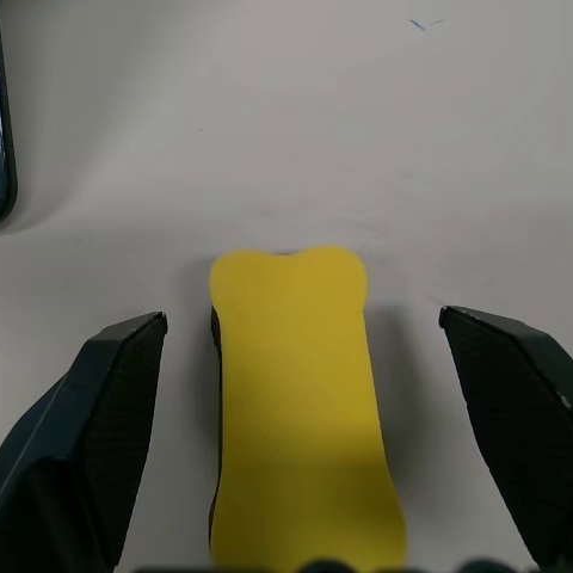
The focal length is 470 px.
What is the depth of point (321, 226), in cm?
12.4
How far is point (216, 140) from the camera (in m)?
0.125
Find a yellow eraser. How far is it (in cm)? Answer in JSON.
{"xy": [306, 492], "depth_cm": 8.6}
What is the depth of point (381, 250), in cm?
12.3
